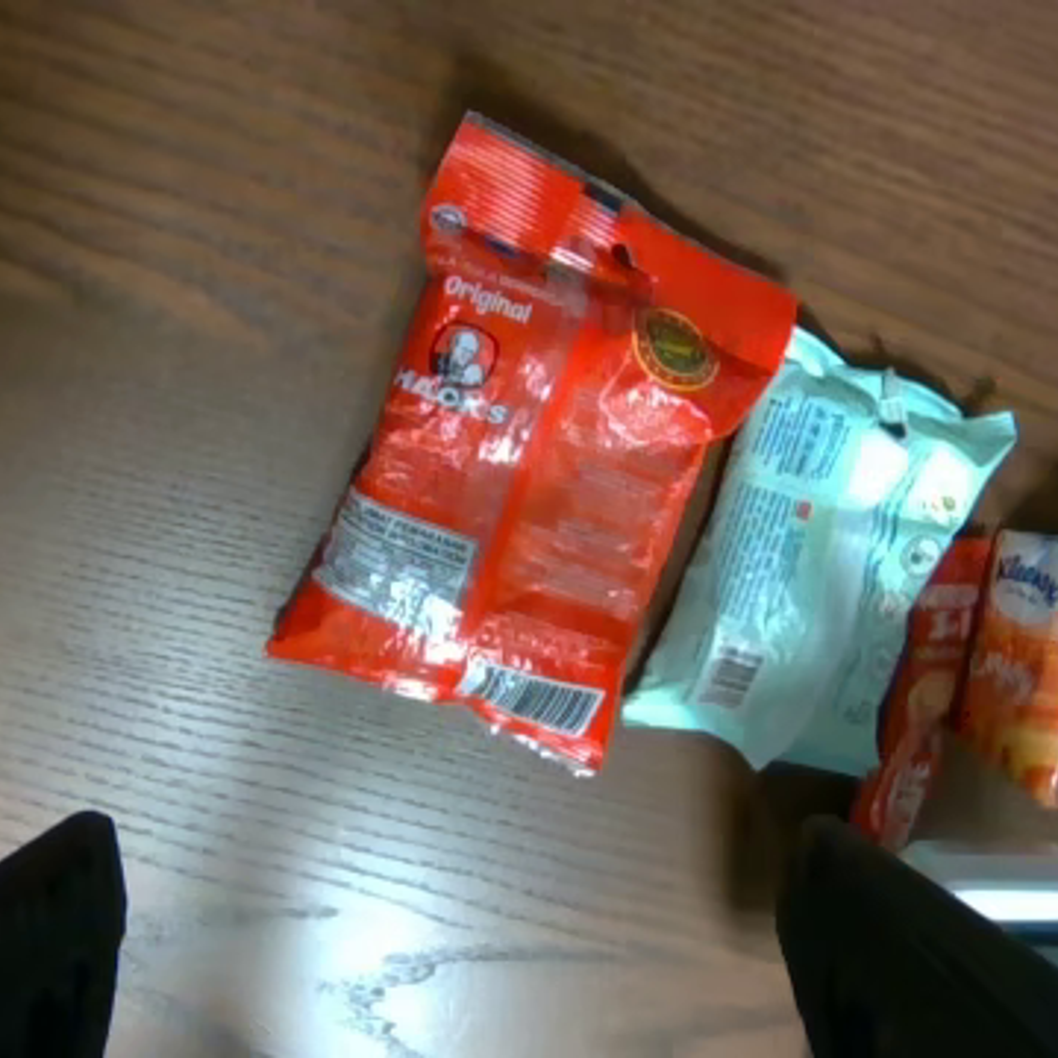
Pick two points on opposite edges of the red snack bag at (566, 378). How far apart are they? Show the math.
Real size ~ 15.3 cm
Opposite edges: (448, 701), (631, 202)
Size in pixels = sqrt((631 - 448)**2 + (701 - 202)**2) = 531 px
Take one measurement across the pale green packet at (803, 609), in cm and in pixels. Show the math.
Real size ~ 12.5 cm
Opposite edges: (744, 752), (900, 380)
Size in pixels = sqrt((900 - 744)**2 + (752 - 380)**2) = 403 px
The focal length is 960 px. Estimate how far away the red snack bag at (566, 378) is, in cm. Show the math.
Distance = focal length * real size / size in pixels = 960 * 15.3 / 531 = 27.7 cm
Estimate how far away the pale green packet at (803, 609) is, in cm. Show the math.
Distance = focal length * real size / size in pixels = 960 * 12.5 / 403 = 29.8 cm
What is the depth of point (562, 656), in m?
0.281
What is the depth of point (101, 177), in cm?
27.3
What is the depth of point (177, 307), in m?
0.282
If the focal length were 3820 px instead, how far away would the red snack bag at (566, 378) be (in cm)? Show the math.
Distance = focal length * real size / size in pixels = 3820 * 15.3 / 531 = 110.1 cm
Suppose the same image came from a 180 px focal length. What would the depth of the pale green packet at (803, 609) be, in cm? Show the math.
Distance = focal length * real size / size in pixels = 180 * 12.5 / 403 = 5.6 cm
